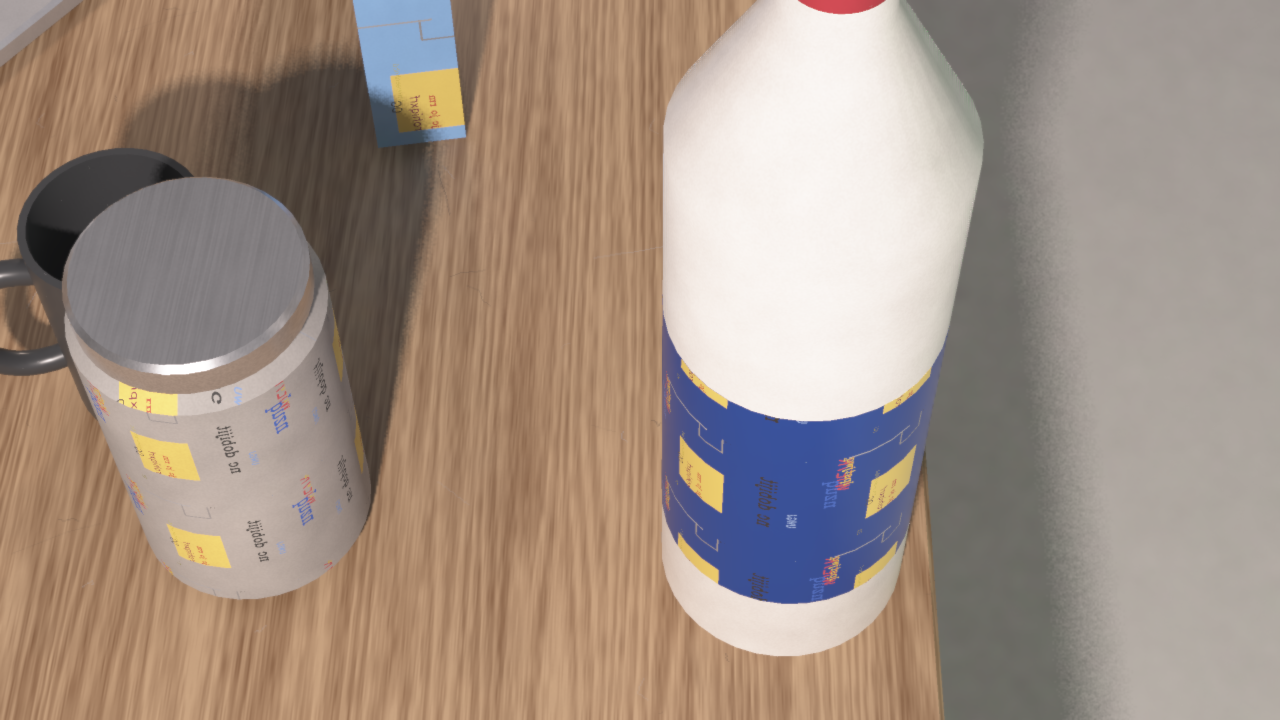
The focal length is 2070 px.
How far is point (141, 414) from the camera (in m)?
0.646
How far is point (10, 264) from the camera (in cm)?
73.4
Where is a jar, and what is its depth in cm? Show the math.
Pixel: (219, 384)
Opposite edges: (105, 435), (339, 339)
Size in pixels = sqrt((339 - 105)^2 + (435 - 339)^2) = 253 px
True size: about 8.2 cm
Distance from the camera = focal length * true size / size in pixels = 2070 * 8.2 / 253 = 67.1 cm
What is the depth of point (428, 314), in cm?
82.1
